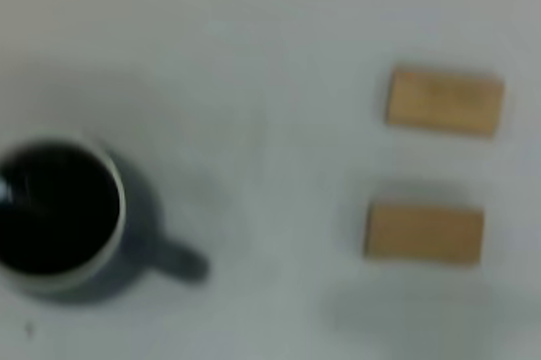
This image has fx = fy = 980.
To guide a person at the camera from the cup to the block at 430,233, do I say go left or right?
right
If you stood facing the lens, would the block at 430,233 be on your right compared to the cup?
no
